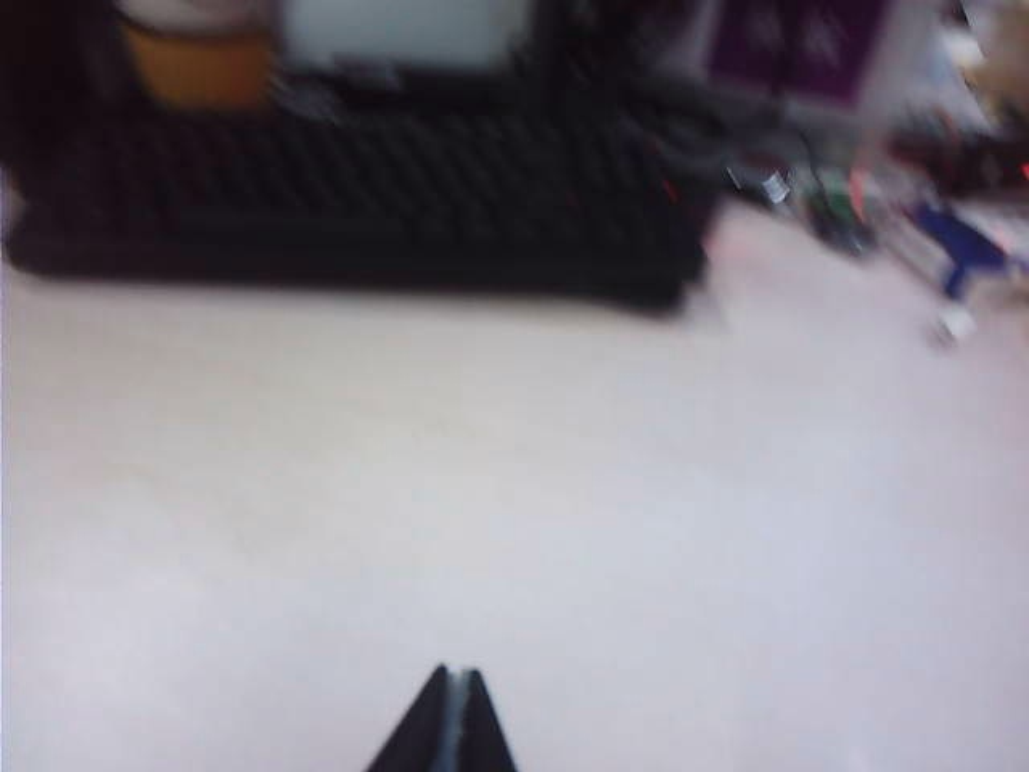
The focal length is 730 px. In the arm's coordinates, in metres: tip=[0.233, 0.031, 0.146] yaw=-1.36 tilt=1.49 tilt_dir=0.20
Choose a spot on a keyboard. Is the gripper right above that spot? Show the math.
Keyboard: at (502, 201)
Going straight down, the gripper lands: below the picture
Gap right in the picture ~ -0.002 m
Gap up in the picture ~ 0.331 m
Picture right, in the arm's axes = (cos(yaw), sin(yaw)) = (cos(-1.36), sin(-1.36)) = (0.209, -0.978)
Picture up, in the arm's axes = (-sin(yaw), cos(yaw)) = (0.978, 0.209)
Move = gap right * picture right + gap up * picture up = -0.002 * (0.209, -0.978) + 0.331 * (0.978, 0.209) = (0.323, 0.071) m
New position = tip + move = (0.233, 0.031) + (0.323, 0.071) = (0.556, 0.102) m
Distance to move = sqrt(0.323**2 + 0.071**2) = 0.331 m
Lined up (within 0.02 m)? 0.331 >= 0.02, so no
